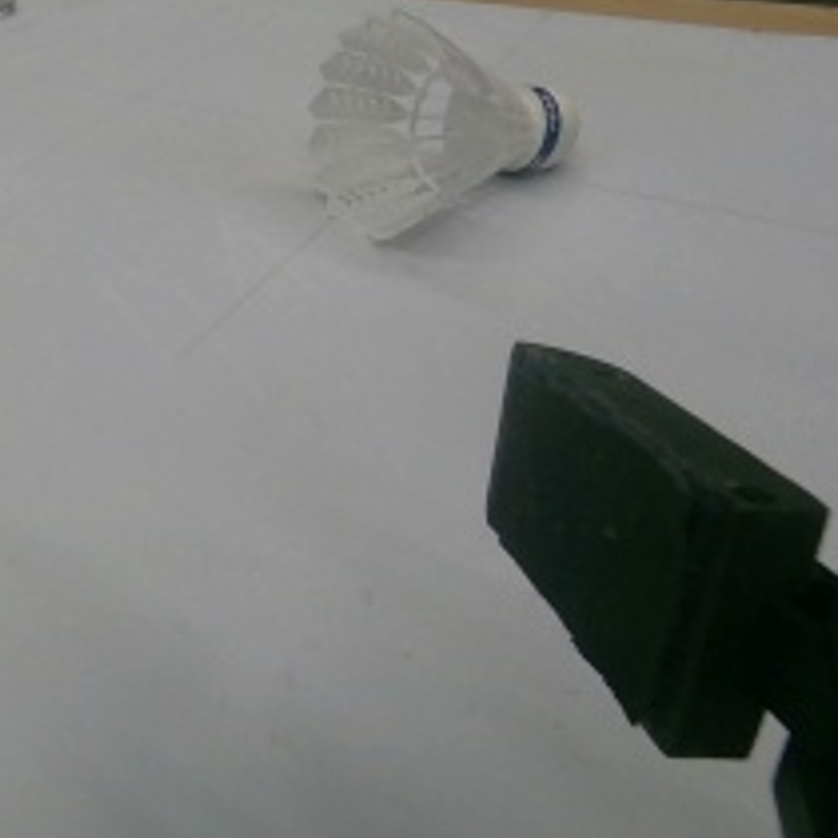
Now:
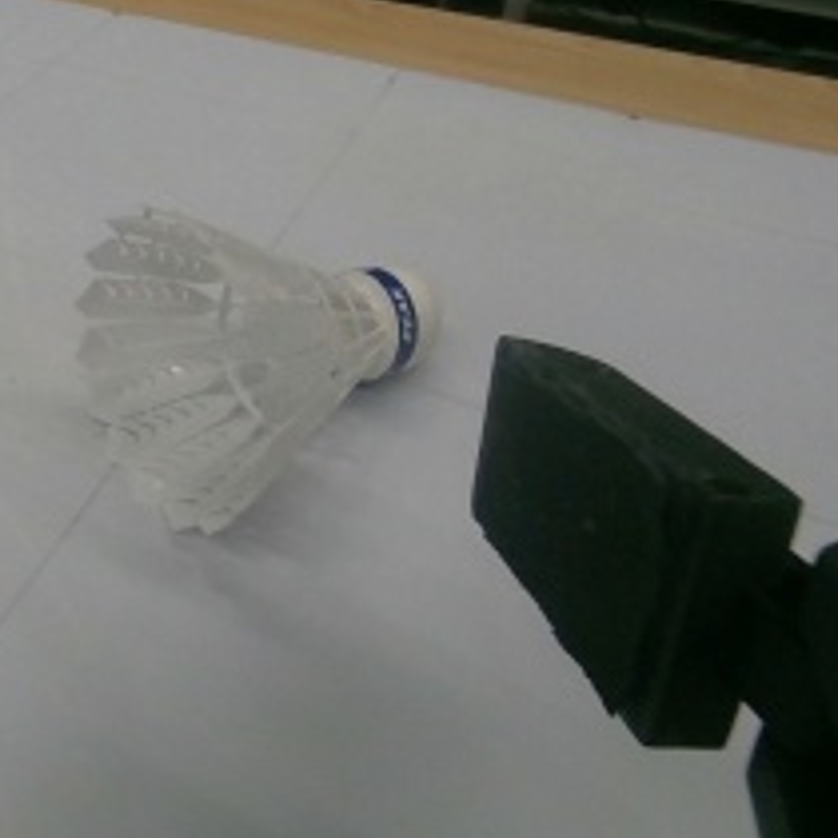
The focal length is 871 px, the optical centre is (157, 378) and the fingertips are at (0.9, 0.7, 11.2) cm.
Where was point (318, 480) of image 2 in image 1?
[482, 225]
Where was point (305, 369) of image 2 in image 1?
[471, 155]
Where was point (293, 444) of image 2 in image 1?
[460, 205]
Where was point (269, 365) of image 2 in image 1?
[445, 156]
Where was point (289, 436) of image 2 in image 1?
[455, 198]
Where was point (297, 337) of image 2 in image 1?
[468, 133]
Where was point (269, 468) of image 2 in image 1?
[442, 217]
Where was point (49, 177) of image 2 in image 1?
[272, 77]
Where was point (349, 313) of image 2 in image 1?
[511, 116]
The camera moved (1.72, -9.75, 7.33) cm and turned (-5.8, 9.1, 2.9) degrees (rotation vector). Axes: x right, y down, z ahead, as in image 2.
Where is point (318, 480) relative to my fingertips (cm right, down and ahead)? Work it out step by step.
Same point in image 1: (482, 225)
Lens distortion: small
Corrected for the turn = (482, 225) rotated by (5.8, -9.1, -2.9) degrees = (328, 128)
Parallax in y = 128 - 480 = -352 px
Pixels from centre = 128 - 378 = -250 px
Depth = (focal length · move down - pixels from centre · move ahead) / parallax = (871 · (-9.75) - (-250) · 7.33) / (-352) = (-8492.25 - (-1832.5)) / (-352) = -6659.75 / (-352) = 18.9 cm
Right of the camera = (x - centre x) · depth / focal length = (318 - 157) · 18.9 / 871 = 3.5 cm
Down from the camera = (y - centre y) · depth / focal length = (480 - 378) · 18.9 / 871 = 2.2 cm
Offset = (right, down, depth) - fingertips = (3.5, 2.2, 18.9) - (0.9, 0.7, 11.2) = (2.6, 1.5, 7.7) cm
Is that point where the fingertips would close? no
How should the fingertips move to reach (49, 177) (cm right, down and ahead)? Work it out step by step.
Same point in image 1: (272, 77)
Lens distortion: small
Corrected for the turn = (272, 77) rotated by (5.8, -9.1, -2.9) degrees = (117, -25)
Parallax in y = -25 - 177 = -202 px
Pixels from centre = -25 - 378 = -403 px
Depth = (focal length · move down - pixels from centre · move ahead) / parallax = (871 · (-9.75) - (-403) · 7.33) / (-202) = (-8492.25 - (-2953.99)) / (-202) = -5538.26 / (-202) = 27.4 cm
Right of the camera = (x - centre x) · depth / focal length = (49 - 157) · 27.4 / 871 = -3.4 cm
Down from the camera = (y - centre y) · depth / focal length = (177 - 378) · 27.4 / 871 = -6.3 cm
Offset = (right, down, depth) - fingertips = (-3.4, -6.3, 27.4) - (0.9, 0.7, 11.2) = (-4.3, -7.0, 16.2) cm
Is that point where the fingertips would close? no
